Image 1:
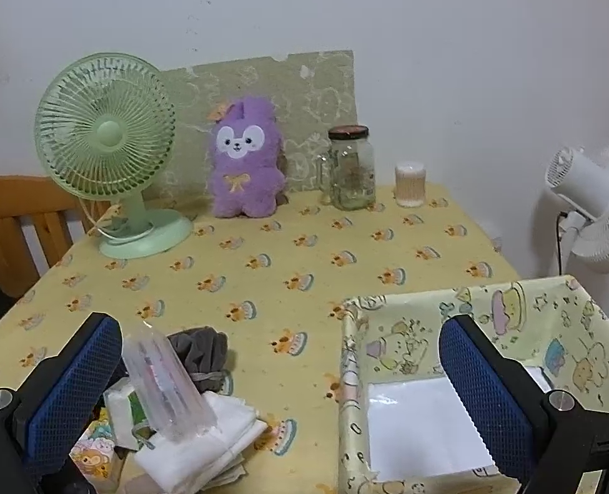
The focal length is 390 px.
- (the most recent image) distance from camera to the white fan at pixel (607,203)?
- About 59.2cm
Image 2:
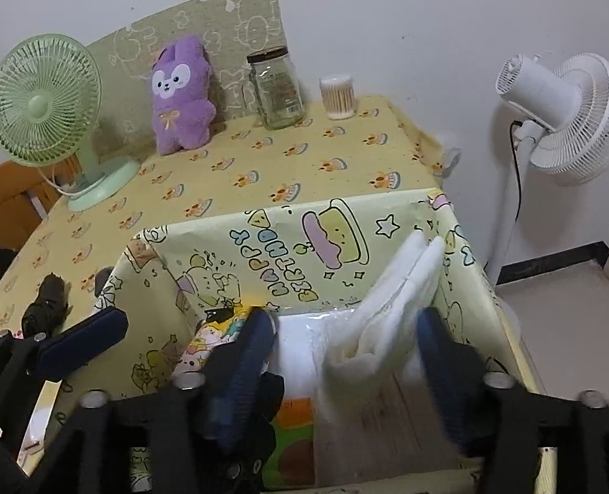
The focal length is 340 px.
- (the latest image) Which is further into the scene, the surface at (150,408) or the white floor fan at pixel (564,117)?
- The white floor fan at pixel (564,117)
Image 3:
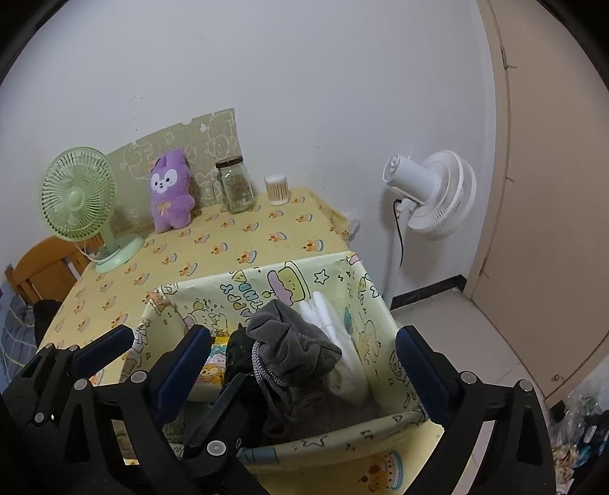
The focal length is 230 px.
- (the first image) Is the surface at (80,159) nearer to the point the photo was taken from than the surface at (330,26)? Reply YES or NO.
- YES
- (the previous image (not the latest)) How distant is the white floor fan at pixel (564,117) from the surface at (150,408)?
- About 68.6cm
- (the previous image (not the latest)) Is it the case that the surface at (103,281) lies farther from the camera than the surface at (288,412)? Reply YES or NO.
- YES
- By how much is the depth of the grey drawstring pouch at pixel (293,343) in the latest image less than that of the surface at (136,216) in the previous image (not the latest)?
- 32.3cm
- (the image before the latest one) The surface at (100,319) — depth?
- About 13.9cm
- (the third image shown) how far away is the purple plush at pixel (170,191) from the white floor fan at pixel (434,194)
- About 72.0cm
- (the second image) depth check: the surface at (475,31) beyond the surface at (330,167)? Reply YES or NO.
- YES
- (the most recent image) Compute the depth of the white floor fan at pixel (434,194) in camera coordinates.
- About 56.7cm
